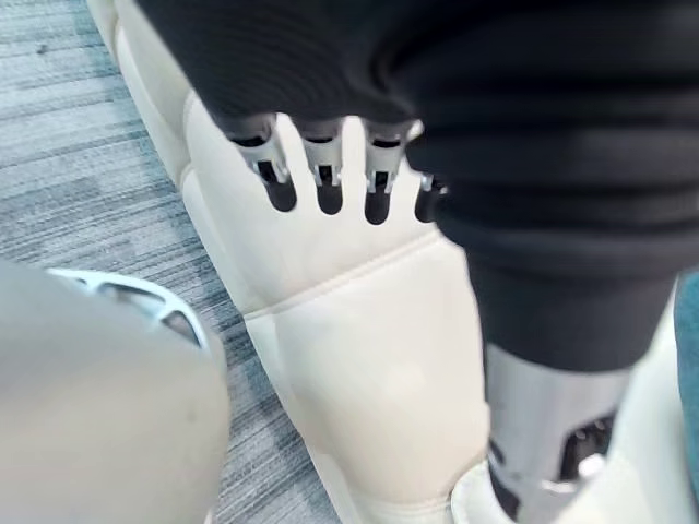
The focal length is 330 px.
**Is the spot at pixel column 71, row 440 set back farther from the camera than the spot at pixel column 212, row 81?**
yep

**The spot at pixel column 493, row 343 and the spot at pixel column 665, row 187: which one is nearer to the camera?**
the spot at pixel column 665, row 187

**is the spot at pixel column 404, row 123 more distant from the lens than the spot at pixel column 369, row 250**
nope

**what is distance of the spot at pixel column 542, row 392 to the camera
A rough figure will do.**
approximately 6 centimeters

